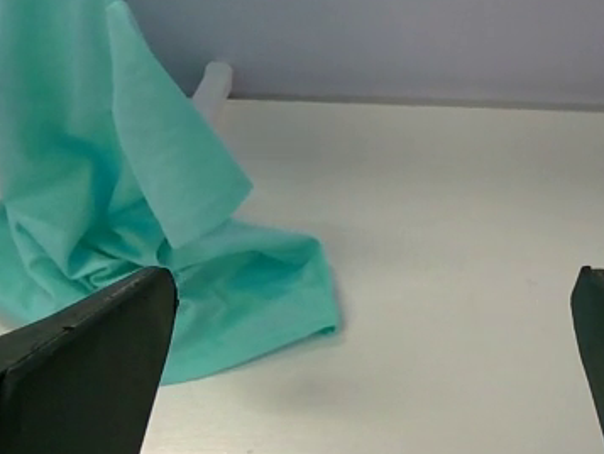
Please find the distance between the cloth at column 88, row 226 and the gripper's fingertips.
45 cm.
